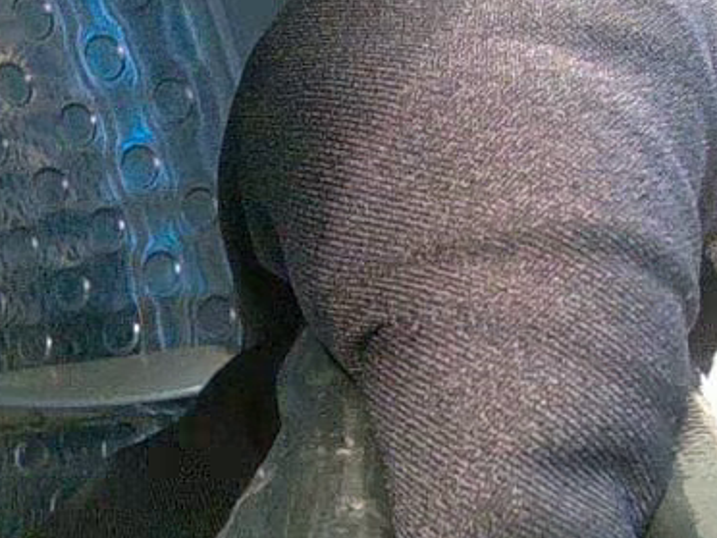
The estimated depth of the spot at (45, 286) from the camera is 18.3 inches.
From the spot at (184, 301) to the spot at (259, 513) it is 14.9 inches.
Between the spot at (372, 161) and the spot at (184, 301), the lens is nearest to the spot at (372, 161).
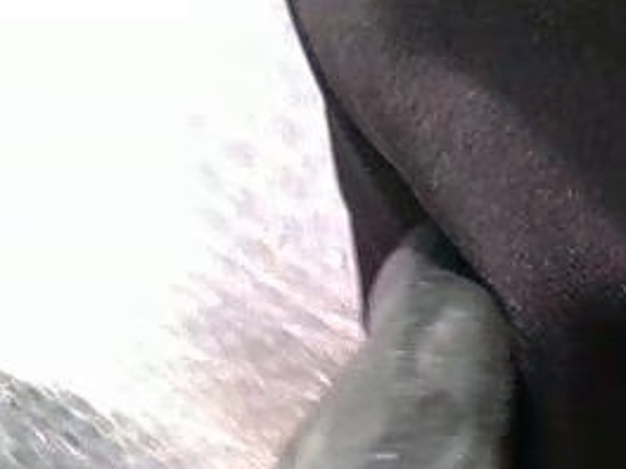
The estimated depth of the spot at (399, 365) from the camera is 2.5 inches.
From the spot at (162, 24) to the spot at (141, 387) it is 2.9 inches.
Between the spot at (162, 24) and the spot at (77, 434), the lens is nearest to the spot at (162, 24).
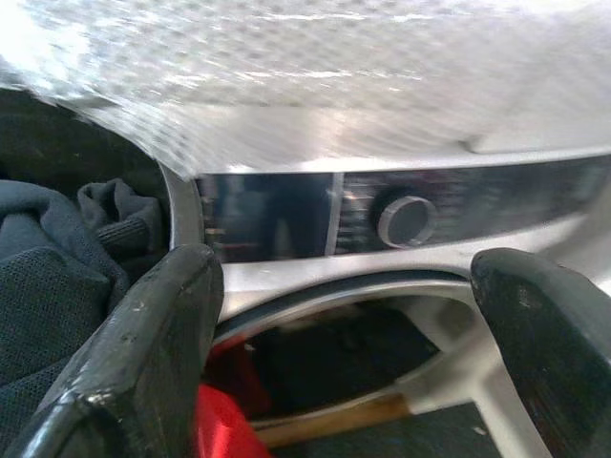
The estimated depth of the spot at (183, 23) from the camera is 5.8 inches.
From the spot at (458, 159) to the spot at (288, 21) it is 6.6 inches.
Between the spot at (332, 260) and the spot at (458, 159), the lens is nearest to the spot at (458, 159).
